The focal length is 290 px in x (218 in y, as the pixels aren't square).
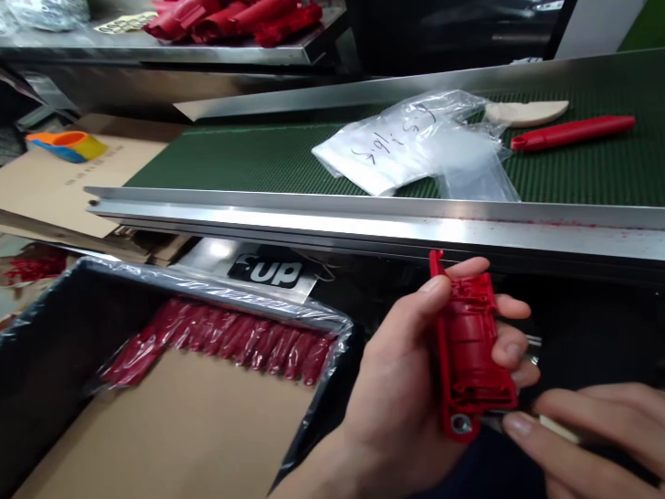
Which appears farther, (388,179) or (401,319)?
(388,179)

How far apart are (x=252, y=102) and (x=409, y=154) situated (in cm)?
44.5

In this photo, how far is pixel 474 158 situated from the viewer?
327 millimetres

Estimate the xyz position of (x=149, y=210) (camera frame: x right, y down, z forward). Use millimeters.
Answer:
(-286, -85, 546)

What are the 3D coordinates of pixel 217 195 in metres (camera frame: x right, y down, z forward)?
(-0.167, -0.110, 0.489)

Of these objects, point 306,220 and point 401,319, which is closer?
point 401,319

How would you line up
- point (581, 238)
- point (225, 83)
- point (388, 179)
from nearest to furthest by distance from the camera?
point (581, 238)
point (388, 179)
point (225, 83)

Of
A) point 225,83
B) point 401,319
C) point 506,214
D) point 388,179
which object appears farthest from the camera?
point 225,83

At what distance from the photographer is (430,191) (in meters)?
0.327

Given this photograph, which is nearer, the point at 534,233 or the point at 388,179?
the point at 534,233

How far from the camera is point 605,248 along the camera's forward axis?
0.687ft

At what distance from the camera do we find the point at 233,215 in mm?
442

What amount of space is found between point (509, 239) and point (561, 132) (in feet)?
0.595

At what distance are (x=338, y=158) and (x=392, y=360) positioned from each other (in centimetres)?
37.0

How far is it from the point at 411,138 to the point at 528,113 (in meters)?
0.153

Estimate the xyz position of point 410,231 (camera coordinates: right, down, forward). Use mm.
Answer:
(86, -26, 311)

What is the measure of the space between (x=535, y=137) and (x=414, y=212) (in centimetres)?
17.8

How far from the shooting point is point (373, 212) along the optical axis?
34.4 cm

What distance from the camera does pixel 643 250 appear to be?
194mm

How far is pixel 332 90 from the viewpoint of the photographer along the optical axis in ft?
1.769

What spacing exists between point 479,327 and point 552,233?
0.166m

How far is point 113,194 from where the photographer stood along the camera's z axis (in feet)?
2.044

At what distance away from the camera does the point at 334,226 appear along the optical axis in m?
0.358
